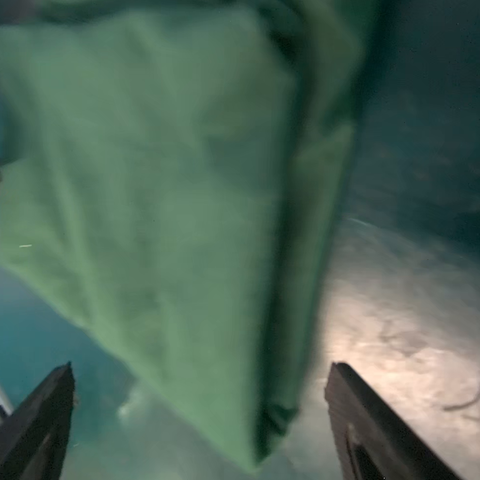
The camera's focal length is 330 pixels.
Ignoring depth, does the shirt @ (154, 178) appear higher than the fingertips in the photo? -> yes
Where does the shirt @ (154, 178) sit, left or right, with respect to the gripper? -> left
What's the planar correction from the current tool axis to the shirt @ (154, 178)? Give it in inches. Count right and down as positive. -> -0.6, -1.1
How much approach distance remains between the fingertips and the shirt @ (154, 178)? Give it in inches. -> 3.2
